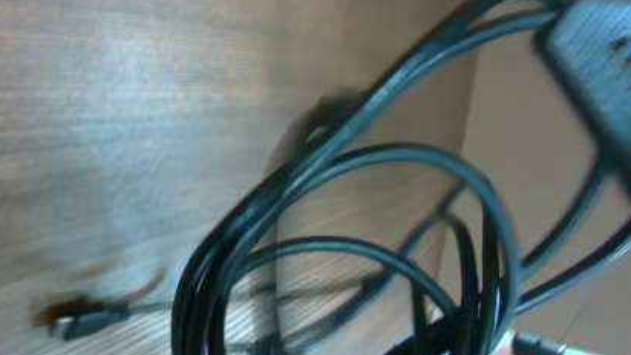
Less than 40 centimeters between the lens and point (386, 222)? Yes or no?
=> no
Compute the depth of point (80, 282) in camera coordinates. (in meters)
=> That's 0.261 meters.
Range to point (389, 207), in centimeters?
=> The camera is 65.9 centimeters from point (389, 207).
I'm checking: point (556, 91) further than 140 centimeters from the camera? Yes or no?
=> no
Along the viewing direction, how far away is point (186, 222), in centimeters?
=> 32.8 centimeters, roughly.
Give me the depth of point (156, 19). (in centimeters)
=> 27.8 centimeters, roughly.
